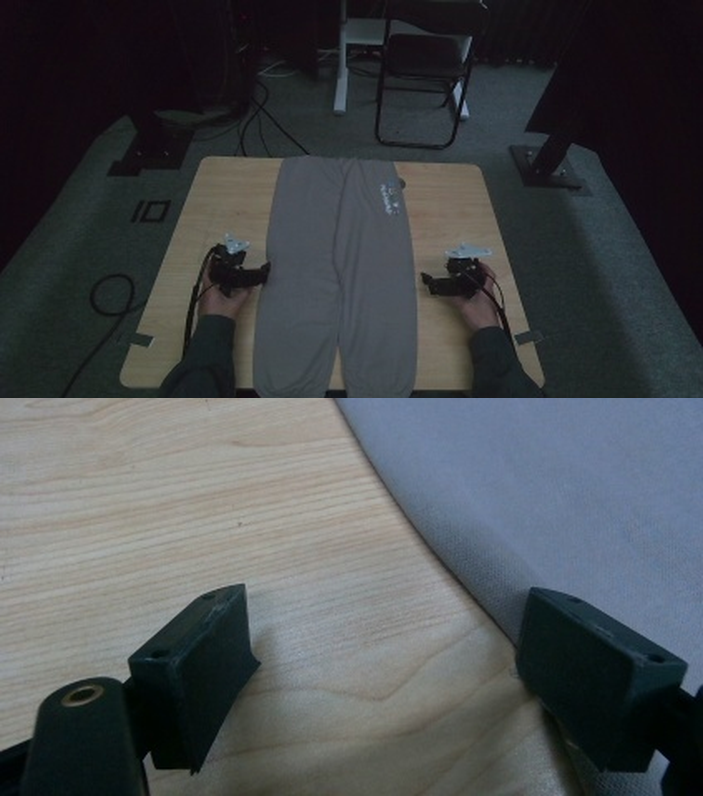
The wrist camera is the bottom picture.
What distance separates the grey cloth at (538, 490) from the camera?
12.4 centimetres

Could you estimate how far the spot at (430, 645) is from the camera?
10.4 centimetres

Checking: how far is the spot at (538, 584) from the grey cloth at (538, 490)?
4.4 centimetres

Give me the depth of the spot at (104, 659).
10.3 centimetres

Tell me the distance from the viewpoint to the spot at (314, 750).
9.2 centimetres

